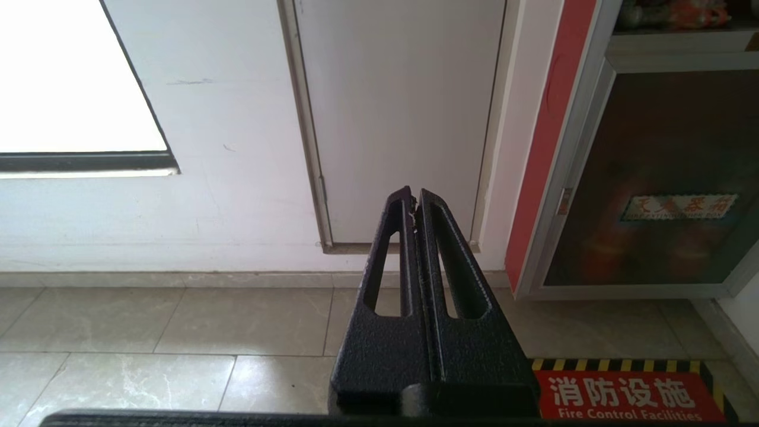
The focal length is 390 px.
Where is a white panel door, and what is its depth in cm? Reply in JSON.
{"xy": [403, 107], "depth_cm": 108.0}
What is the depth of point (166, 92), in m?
1.038
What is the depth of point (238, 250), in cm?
142.5
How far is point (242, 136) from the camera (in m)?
1.119
